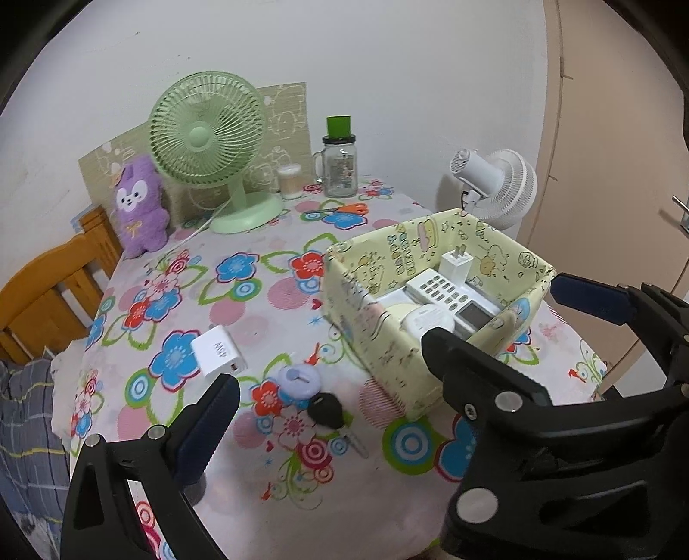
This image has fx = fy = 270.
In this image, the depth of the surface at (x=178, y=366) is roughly ten inches.
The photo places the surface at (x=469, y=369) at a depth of three inches.
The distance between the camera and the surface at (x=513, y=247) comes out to ten inches.
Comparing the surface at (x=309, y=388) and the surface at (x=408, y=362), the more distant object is the surface at (x=309, y=388).
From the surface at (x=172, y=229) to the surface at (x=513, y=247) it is twenty-seven inches.
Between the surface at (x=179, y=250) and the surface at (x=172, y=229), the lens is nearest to the surface at (x=179, y=250).
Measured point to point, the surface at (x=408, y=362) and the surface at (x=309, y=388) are four inches apart.
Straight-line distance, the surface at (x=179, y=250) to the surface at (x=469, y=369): twenty-two inches.
